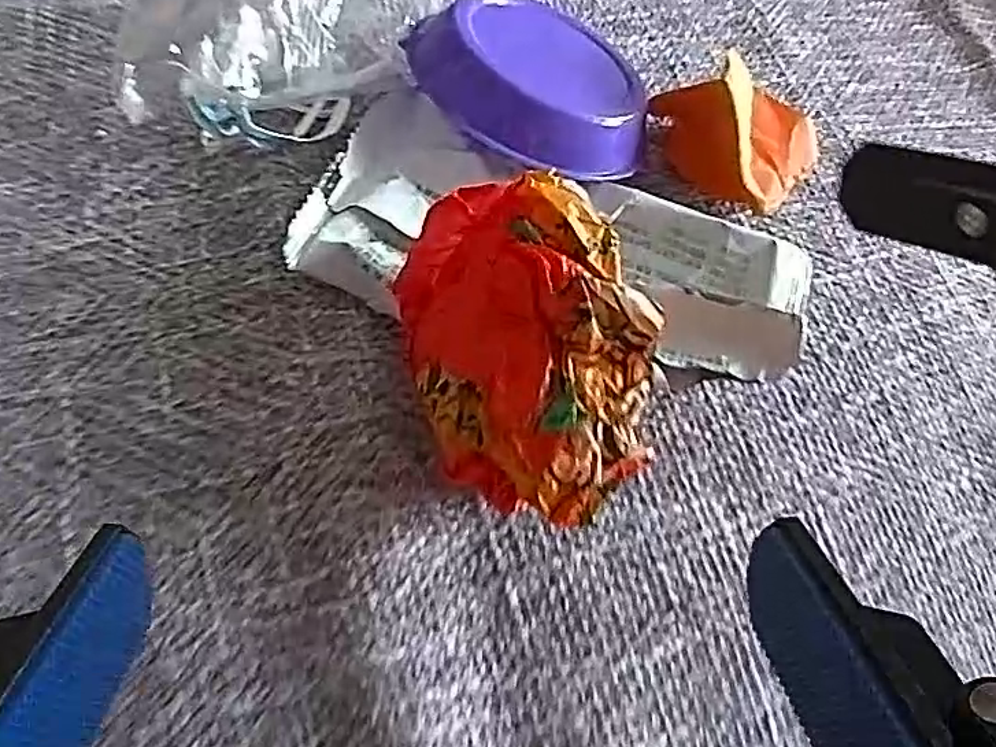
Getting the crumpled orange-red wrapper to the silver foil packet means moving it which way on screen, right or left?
right

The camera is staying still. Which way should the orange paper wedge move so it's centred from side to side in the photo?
left

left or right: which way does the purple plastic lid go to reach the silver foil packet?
right

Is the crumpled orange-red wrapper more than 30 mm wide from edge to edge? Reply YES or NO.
YES

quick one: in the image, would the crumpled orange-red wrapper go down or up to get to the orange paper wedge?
up

